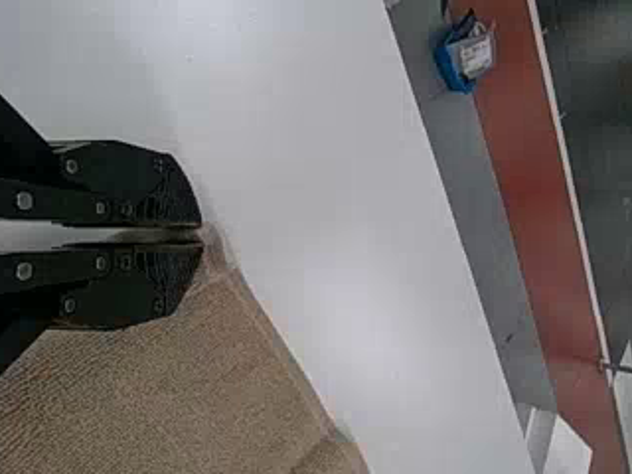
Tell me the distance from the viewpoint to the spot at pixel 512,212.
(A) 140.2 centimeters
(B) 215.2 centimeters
B
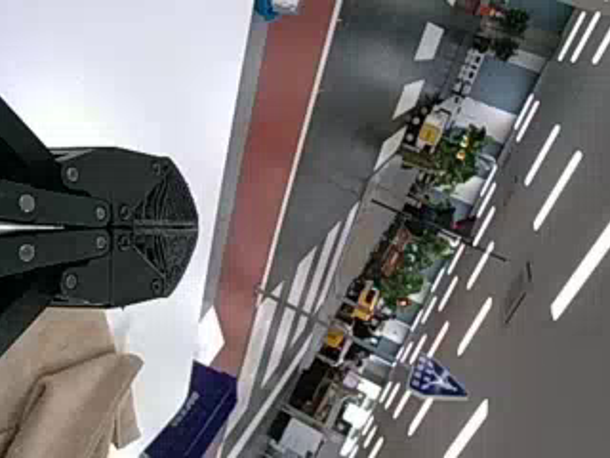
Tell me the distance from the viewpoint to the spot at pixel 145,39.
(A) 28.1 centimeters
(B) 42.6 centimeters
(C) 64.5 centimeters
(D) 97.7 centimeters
B
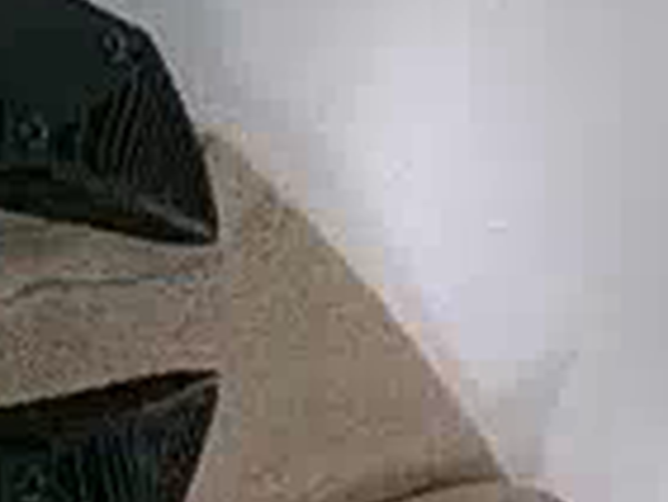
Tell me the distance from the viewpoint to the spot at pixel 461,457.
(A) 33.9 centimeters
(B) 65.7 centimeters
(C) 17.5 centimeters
A
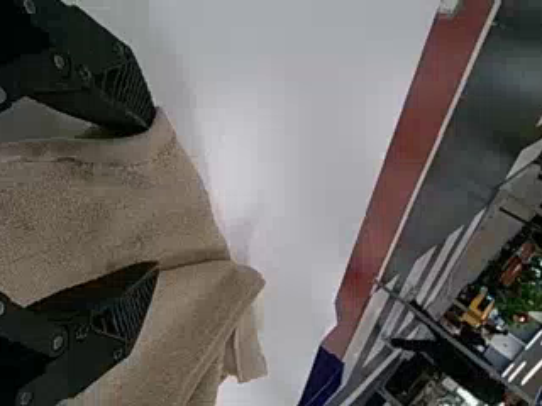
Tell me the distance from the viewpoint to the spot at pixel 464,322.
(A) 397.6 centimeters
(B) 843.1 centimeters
B
